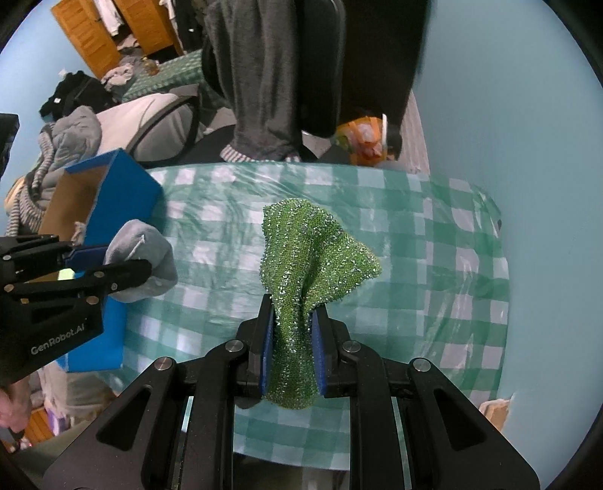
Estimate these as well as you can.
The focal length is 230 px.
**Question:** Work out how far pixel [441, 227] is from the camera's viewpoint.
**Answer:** around 9.8in

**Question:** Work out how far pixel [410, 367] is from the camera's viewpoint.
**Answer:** around 2.5in

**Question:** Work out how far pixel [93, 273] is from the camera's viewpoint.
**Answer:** around 3.9in

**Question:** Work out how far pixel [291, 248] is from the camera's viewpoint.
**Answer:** around 4.6in

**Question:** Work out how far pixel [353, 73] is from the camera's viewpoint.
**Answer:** around 28.4in

